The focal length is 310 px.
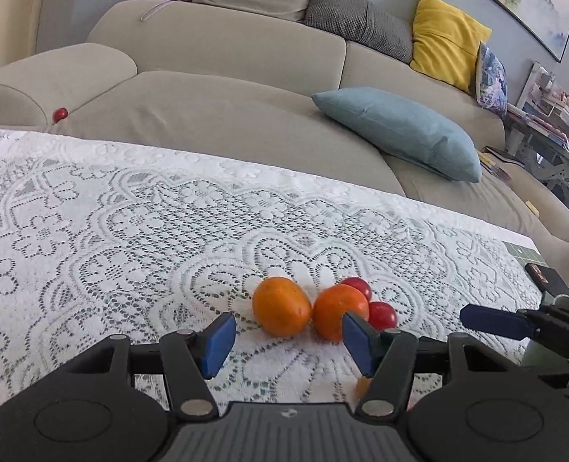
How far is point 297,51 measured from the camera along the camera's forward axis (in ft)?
3.277

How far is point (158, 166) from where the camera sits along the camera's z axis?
37.1cm

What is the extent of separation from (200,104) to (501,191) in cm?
89.4

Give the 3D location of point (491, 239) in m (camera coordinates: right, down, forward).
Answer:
(0.401, 0.012, 0.501)

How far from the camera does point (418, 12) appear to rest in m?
1.038

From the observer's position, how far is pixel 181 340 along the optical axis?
9.3cm

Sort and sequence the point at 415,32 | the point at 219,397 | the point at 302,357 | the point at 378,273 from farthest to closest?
the point at 415,32
the point at 378,273
the point at 302,357
the point at 219,397

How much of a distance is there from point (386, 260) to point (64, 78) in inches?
30.66

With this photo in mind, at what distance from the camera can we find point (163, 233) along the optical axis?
0.276 m

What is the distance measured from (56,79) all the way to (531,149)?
6.752 feet

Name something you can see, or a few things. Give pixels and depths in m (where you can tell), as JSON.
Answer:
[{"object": "beige sofa", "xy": [225, 93], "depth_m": 0.684}, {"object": "blue pillow", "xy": [402, 130], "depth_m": 0.654}, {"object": "small red fruit", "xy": [60, 114], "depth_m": 0.468}, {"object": "white lace cloth", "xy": [122, 234]}]

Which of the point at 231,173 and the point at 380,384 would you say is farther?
the point at 231,173

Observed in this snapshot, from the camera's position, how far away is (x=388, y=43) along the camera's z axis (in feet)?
3.450

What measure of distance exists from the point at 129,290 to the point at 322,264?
180mm

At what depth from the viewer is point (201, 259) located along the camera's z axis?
0.263 m

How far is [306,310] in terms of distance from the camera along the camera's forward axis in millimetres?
211

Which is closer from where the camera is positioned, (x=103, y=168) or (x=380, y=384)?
(x=380, y=384)

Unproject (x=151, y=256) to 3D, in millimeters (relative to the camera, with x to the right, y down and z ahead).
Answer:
(-115, 21, 248)
